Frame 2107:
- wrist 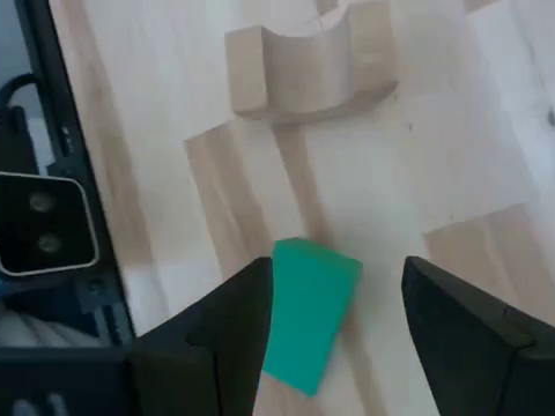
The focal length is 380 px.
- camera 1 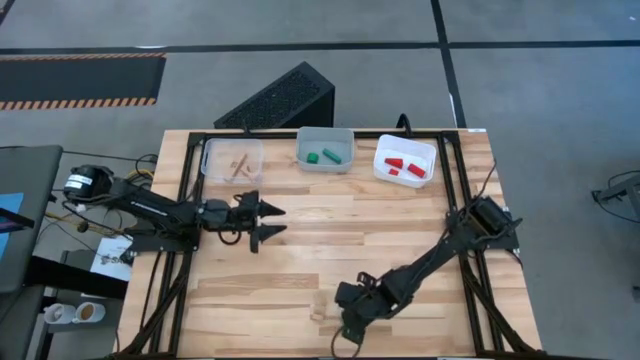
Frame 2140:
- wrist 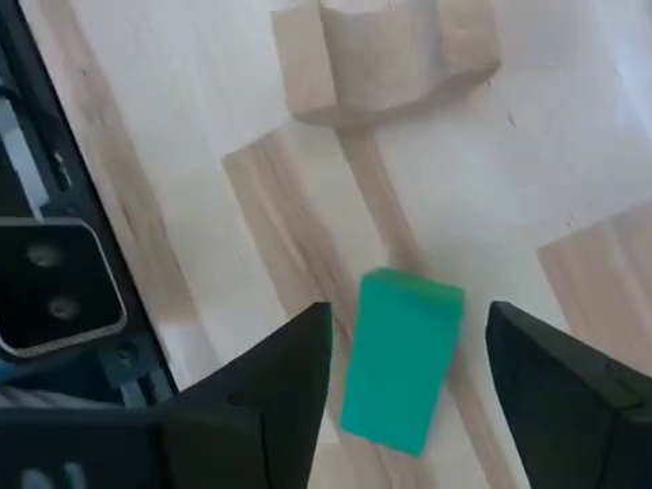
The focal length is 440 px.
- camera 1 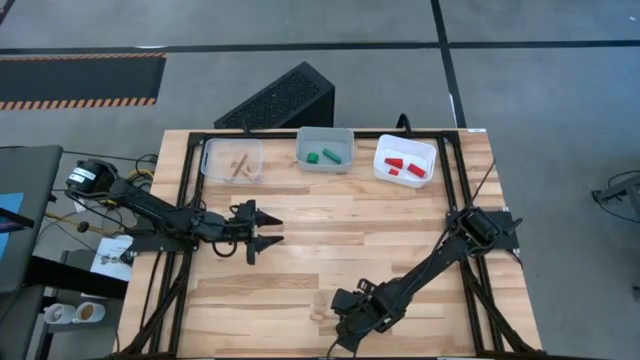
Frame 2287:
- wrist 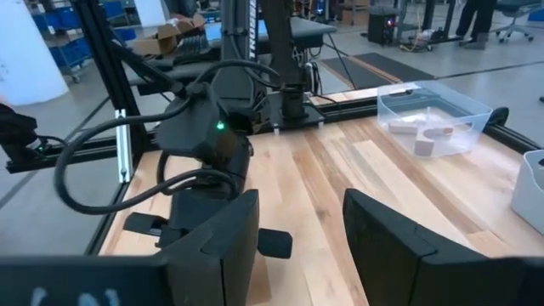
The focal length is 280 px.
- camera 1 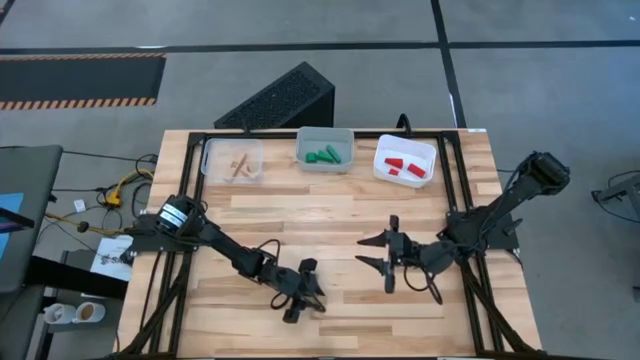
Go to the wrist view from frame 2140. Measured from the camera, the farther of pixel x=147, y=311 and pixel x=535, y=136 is pixel x=147, y=311.
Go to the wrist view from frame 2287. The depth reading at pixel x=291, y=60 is 54.2 centimeters.
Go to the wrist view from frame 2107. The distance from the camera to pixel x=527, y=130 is 12.3 centimeters.
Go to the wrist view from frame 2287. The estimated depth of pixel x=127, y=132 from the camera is 55.5 centimeters.
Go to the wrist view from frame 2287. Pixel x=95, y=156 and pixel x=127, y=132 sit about 12.4 centimeters from each other.
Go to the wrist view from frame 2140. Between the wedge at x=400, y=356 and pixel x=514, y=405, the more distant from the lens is the wedge at x=400, y=356.
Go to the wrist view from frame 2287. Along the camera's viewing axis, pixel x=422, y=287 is 5.7 centimeters out.
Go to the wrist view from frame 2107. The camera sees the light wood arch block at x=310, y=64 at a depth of 13.0 centimeters.
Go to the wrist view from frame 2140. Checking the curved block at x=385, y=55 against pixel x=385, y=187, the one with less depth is the curved block at x=385, y=55.
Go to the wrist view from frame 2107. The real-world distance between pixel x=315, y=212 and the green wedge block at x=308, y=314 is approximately 4.1 centimeters.
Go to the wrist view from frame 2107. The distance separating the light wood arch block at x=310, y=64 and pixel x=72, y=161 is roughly 12.8 centimeters.
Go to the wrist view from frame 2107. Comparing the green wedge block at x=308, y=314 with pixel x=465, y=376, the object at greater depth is the green wedge block at x=308, y=314.
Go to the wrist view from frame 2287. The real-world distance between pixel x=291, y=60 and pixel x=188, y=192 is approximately 37.1 centimeters.
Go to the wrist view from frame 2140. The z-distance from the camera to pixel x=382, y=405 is 13.3 centimeters.
